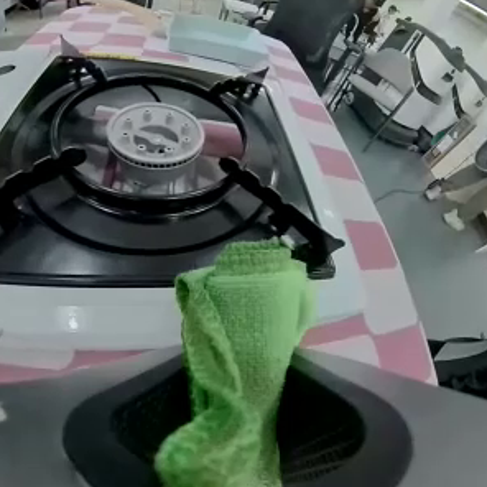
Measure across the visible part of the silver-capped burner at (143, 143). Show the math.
Real size ≈ 6.2 cm
Opposite edges: (107, 143), (203, 143)
Size in the image = 203 - 107 = 96 px
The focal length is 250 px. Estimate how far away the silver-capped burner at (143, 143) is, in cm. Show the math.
Depth = focal length · real size / size in the image = 250 · 6.2 / 96 = 16.1 cm
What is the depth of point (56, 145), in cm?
11.6
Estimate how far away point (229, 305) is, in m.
0.080
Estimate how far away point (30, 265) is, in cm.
8.9
